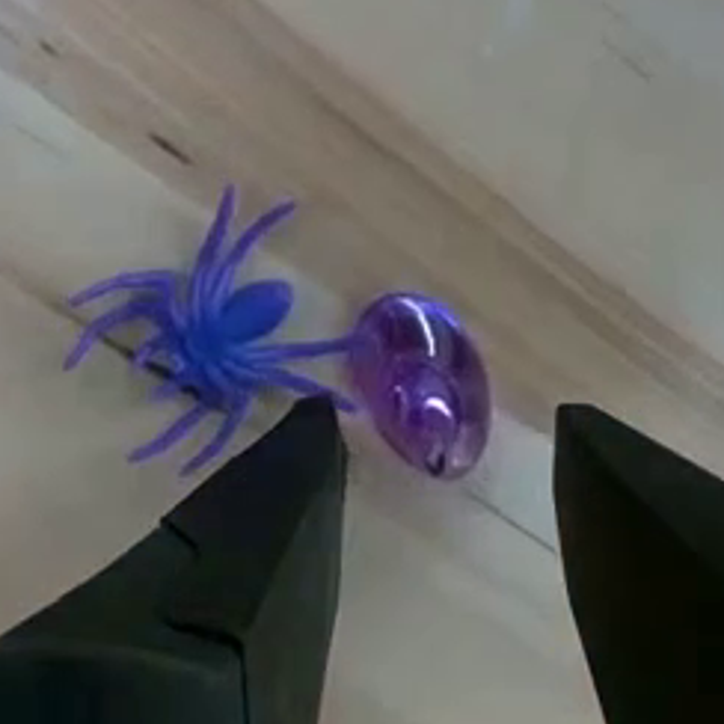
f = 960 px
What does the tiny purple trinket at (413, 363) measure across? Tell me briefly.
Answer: About 1.4 cm.
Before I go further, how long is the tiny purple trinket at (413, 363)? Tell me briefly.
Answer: Estimated 2.3 cm.
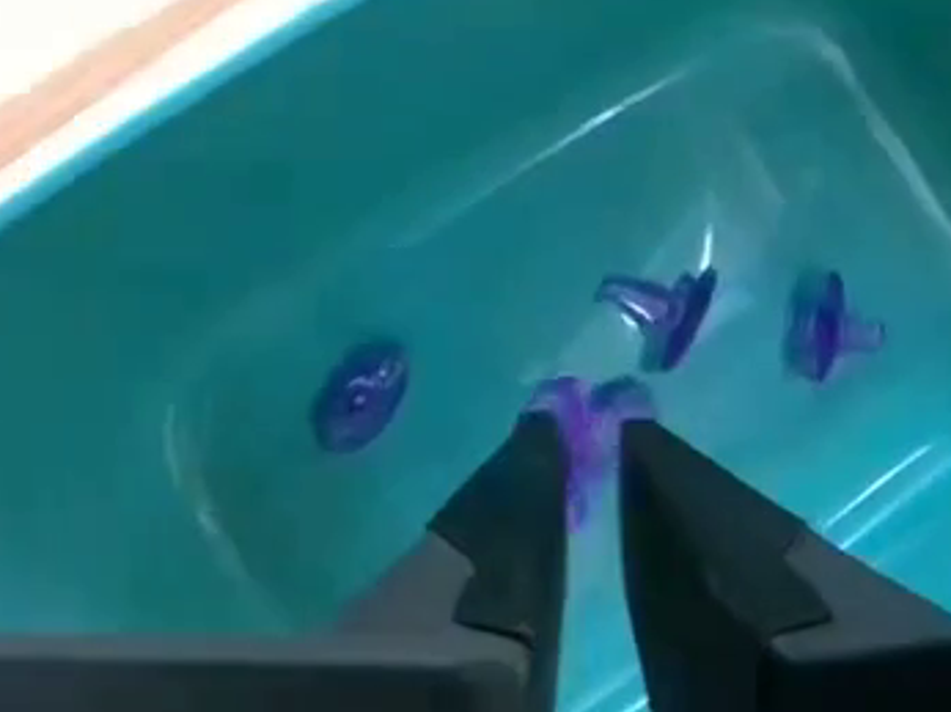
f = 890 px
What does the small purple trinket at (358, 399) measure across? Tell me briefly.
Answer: About 1.4 cm.
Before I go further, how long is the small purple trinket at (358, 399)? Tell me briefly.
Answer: Estimated 2.4 cm.
